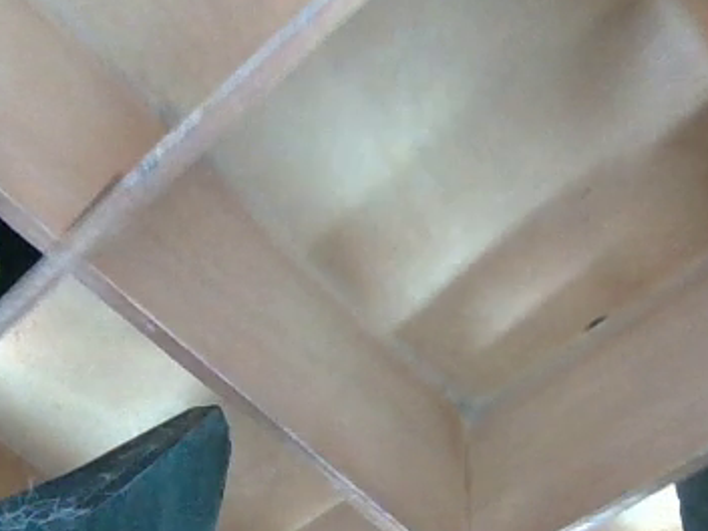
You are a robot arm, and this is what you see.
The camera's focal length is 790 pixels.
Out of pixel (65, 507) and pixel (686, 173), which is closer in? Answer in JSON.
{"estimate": "pixel (65, 507)"}
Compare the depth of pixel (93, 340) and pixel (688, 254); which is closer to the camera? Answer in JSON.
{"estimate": "pixel (688, 254)"}
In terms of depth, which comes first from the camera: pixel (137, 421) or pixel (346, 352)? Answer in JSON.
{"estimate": "pixel (346, 352)"}
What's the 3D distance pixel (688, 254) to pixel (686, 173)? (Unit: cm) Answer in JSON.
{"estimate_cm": 1.6}
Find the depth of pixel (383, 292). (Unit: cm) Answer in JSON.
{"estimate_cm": 15.8}
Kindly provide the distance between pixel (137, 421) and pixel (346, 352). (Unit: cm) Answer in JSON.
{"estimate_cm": 5.7}
